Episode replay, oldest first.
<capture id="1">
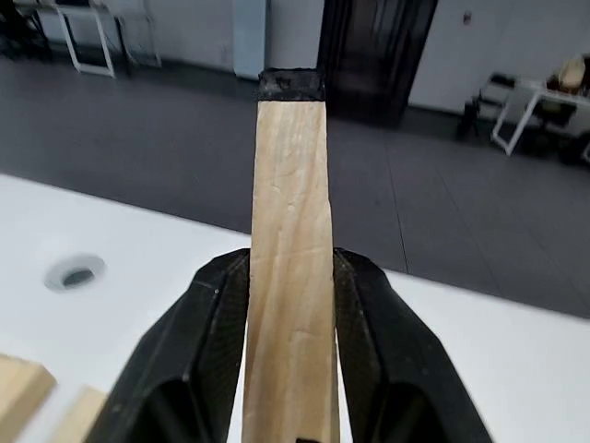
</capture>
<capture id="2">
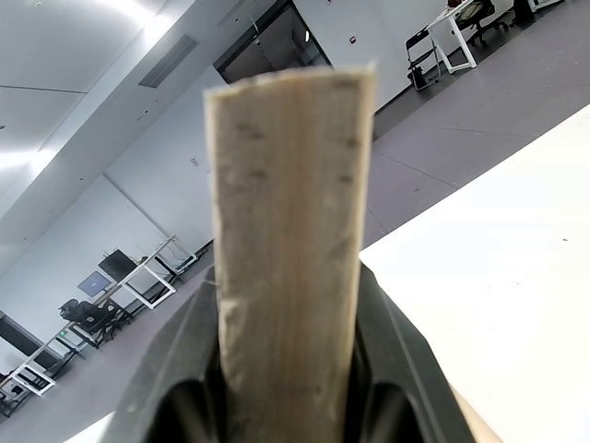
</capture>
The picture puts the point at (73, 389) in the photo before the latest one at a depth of 8.8 in.
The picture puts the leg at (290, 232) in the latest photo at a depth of 2.1 in.
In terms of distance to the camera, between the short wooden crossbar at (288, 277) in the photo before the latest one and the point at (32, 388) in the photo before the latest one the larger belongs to the point at (32, 388) in the photo before the latest one.
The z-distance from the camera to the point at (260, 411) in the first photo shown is 3.1 in.
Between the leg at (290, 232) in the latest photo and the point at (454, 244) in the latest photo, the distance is 12.3 in.
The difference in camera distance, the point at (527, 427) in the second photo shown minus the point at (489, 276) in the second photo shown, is -3.7 in.
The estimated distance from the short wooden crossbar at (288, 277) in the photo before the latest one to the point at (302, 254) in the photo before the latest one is 0.4 in.
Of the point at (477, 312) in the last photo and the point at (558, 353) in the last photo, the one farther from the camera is the point at (477, 312) in the last photo.
